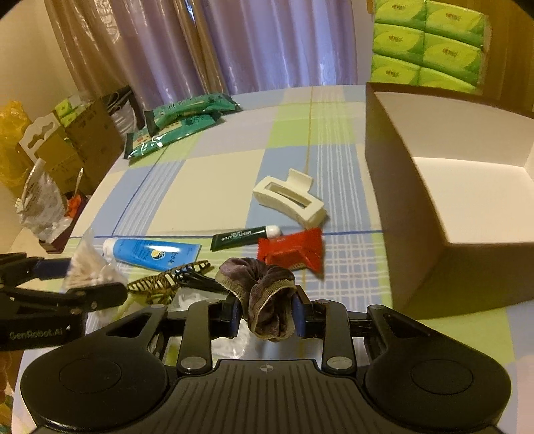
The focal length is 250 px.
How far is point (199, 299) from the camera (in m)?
0.219
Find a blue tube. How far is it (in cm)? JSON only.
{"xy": [150, 252], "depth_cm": 28.7}
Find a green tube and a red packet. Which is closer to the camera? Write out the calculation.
Green tube: at (245, 235), depth ≈ 28.1 cm
Red packet: at (294, 250), depth ≈ 23.3 cm
Compare the depths: 23.3 < 28.1
Closer: red packet
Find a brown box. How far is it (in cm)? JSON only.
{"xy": [394, 187], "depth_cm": 19.8}
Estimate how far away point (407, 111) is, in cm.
26.3
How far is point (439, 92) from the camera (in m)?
0.227
